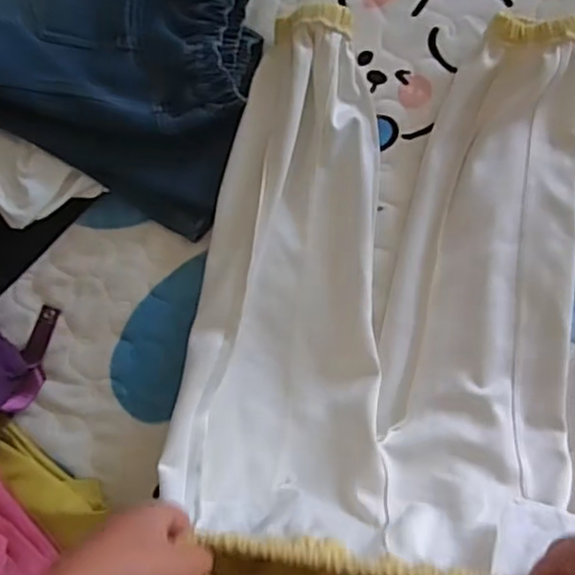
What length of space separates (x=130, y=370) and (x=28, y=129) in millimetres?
299

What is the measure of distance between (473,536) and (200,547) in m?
0.300

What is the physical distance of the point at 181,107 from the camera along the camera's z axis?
0.725m

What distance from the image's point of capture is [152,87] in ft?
2.392

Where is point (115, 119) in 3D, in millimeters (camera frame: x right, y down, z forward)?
(-191, -183, 717)

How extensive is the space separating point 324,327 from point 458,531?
25.5cm

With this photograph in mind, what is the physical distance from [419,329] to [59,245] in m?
0.444

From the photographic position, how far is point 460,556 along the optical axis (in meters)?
0.595

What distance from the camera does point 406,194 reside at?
2.436ft

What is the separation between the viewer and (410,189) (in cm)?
74.1

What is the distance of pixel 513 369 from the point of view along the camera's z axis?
0.718 meters

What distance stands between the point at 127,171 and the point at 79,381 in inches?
10.14

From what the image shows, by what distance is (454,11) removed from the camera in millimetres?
765

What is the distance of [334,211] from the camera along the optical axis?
741 millimetres

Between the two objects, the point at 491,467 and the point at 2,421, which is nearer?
the point at 491,467

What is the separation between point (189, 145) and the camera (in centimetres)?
72.2

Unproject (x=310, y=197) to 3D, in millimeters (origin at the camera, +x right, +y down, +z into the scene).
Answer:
(25, -101, 747)

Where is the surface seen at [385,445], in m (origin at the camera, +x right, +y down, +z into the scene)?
(0.105, 0.173, 0.698)

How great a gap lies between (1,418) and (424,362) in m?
0.506

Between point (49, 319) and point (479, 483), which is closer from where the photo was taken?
point (479, 483)

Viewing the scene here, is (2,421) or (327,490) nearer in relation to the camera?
(327,490)
